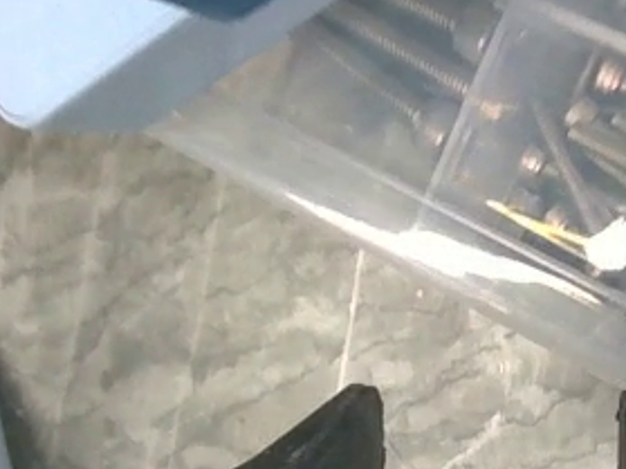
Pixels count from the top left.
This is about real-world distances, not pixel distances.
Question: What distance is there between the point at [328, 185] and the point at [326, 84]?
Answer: 2.2 centimetres

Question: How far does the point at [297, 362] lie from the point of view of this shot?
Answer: 23.0 centimetres

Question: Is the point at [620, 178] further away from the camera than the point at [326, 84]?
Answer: nope

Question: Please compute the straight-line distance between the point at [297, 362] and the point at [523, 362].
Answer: 5.5 centimetres

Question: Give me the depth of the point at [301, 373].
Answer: 22.9 centimetres

